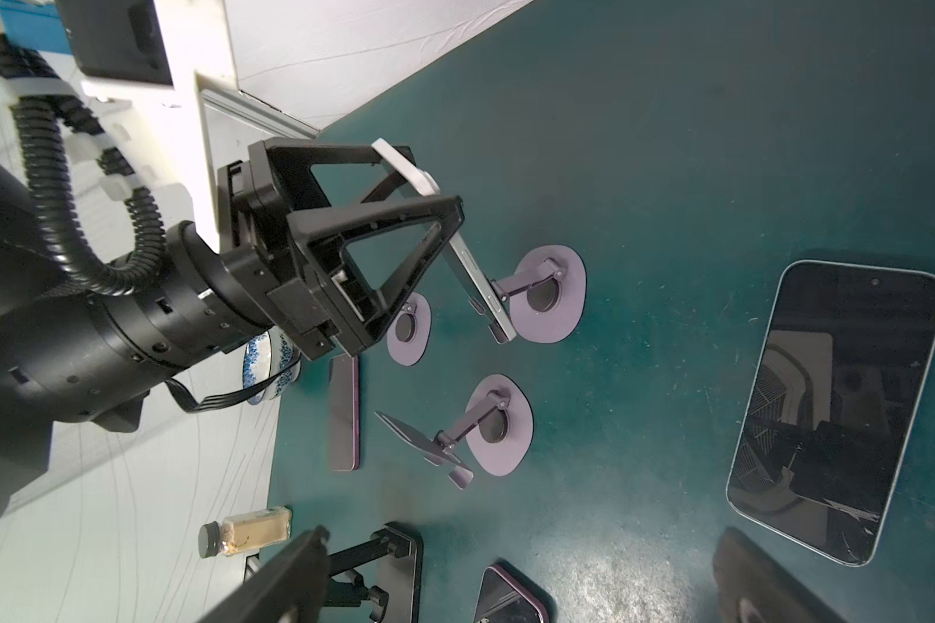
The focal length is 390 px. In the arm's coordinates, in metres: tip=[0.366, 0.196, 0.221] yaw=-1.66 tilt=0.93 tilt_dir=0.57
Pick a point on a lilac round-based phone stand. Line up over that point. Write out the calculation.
Lilac round-based phone stand: pixel (408, 333)
Where the gripper would land: (723, 475)
Gap right in the picture ≈ -0.330 m
Gap up in the picture ≈ 0.127 m
Picture right, in the arm's axes = (cos(yaw), sin(yaw)) = (cos(-1.66), sin(-1.66)) = (-0.089, -0.996)
Picture up, in the arm's axes = (-sin(yaw), cos(yaw)) = (0.996, -0.089)
Move = gap right × picture right + gap up × picture up = -0.330 × (-0.089, -0.996) + 0.127 × (0.996, -0.089) = (0.156, 0.317) m
Target = tip + move = (0.366, 0.196) + (0.156, 0.317) = (0.522, 0.513) m
Distance to move = √(0.156² + 0.317²) = 0.353 m
Lined up to begin with (within 0.02 m)? 0.353 ≥ 0.02, so no
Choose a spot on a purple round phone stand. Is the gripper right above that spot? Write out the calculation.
Purple round phone stand: pixel (498, 455)
Where the gripper would land: (723, 475)
Gap right in the picture ≈ -0.192 m
Gap up in the picture ≈ 0.002 m
Picture right, in the arm's axes = (cos(yaw), sin(yaw)) = (cos(-1.66), sin(-1.66)) = (-0.089, -0.996)
Picture up, in the arm's axes = (-sin(yaw), cos(yaw)) = (0.996, -0.089)
Move = gap right × picture right + gap up × picture up = -0.192 × (-0.089, -0.996) + 0.002 × (0.996, -0.089) = (0.019, 0.191) m
Target = tip + move = (0.366, 0.196) + (0.019, 0.191) = (0.385, 0.387) m
Distance to move = √(0.019² + 0.191²) = 0.192 m
Lined up (within 0.02 m)? 0.192 ≥ 0.02, so no
